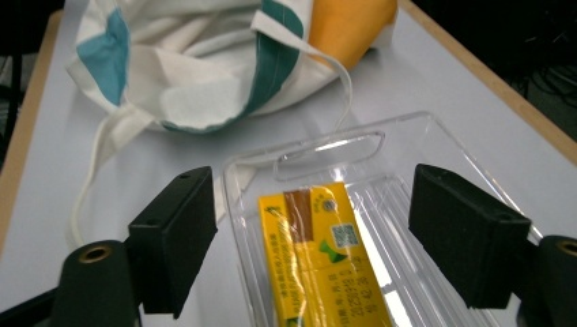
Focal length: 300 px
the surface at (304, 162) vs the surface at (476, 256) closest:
The surface at (476, 256)
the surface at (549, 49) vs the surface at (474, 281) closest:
The surface at (474, 281)
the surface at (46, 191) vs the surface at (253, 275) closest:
The surface at (253, 275)
